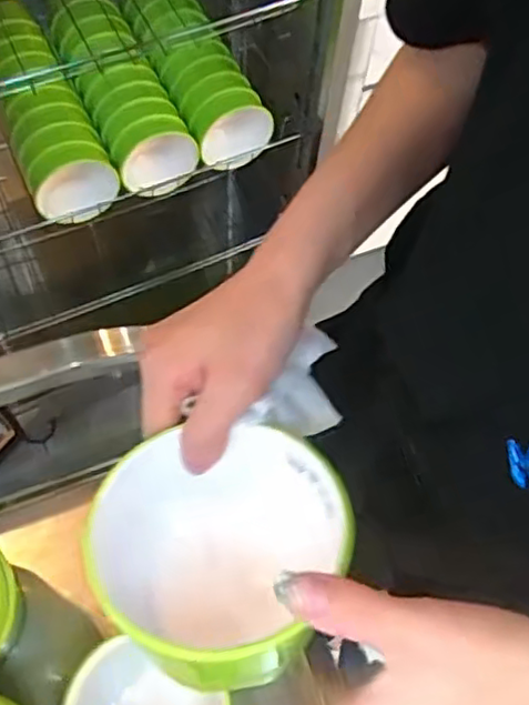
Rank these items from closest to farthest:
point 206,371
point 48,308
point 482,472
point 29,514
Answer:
1. point 206,371
2. point 482,472
3. point 29,514
4. point 48,308

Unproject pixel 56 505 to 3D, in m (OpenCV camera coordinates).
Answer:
(-0.175, 0.128, 0.598)

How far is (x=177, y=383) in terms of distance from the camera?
332 millimetres

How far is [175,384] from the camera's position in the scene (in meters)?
0.332

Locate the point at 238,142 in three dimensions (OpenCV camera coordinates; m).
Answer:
(-0.035, -0.287, 0.964)

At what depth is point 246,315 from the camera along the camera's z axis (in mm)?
327

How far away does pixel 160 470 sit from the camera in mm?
341

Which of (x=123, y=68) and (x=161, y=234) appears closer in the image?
(x=123, y=68)

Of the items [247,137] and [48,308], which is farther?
[48,308]

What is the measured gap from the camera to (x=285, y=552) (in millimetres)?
351

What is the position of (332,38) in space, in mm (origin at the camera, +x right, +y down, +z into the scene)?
(84, -390, 870)

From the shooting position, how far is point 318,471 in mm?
324

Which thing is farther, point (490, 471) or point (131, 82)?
point (131, 82)

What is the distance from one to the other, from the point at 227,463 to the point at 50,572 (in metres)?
0.305

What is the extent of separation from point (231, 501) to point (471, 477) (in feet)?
0.536

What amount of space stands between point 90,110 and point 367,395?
28.28 inches

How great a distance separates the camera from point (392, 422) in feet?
1.457

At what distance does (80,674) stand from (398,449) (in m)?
0.270

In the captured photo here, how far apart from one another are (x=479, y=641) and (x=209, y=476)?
0.476 feet

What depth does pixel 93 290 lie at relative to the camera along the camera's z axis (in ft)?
5.365

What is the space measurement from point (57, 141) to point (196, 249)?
2.557ft

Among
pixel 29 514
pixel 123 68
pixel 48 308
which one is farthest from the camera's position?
pixel 48 308

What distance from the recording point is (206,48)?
943mm
